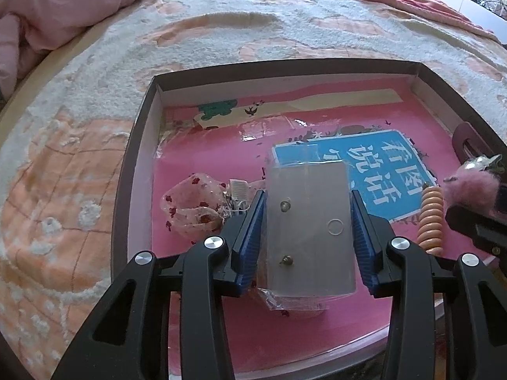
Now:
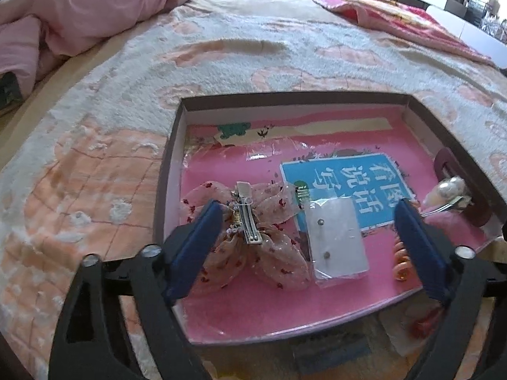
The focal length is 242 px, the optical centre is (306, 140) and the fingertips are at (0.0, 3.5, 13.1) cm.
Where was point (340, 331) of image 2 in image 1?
[359, 368]
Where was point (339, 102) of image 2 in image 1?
[340, 72]
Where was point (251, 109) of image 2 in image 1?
[237, 84]
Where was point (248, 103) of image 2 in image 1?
[232, 77]
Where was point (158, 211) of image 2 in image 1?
[118, 213]
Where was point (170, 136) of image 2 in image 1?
[138, 120]
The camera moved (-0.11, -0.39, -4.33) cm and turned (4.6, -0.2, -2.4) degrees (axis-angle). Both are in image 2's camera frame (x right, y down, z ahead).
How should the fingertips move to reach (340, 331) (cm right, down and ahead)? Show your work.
Match in image 1: (359, 368)
Lens distortion: too large to triangulate
Estimated depth ~ 10.2 cm
Right of the camera ~ 1.9 cm
Down from the camera ~ 10.7 cm
From the fingertips = (right, down, depth) - fingertips = (1.9, 10.7, 10.2) - (0.0, 3.5, 13.1) = (1.9, 7.2, -2.9) cm
Between the fingers? no
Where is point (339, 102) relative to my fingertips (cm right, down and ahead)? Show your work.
Match in image 1: (340, 72)
Lens distortion: small
Without the rotation = (340, 72) rotated by (-4.6, 0.2, 2.4) degrees = (343, 94)
Parallax in y = 94 - 102 = -8 px, too small to triangulate
Estimated depth ~ 29.2 cm
Right of the camera ~ 4.1 cm
Down from the camera ~ -4.7 cm
From the fingertips = (right, down, depth) - fingertips = (4.1, -4.7, 29.2) - (0.0, 3.5, 13.1) = (4.1, -8.2, 16.1) cm
Between the fingers? no
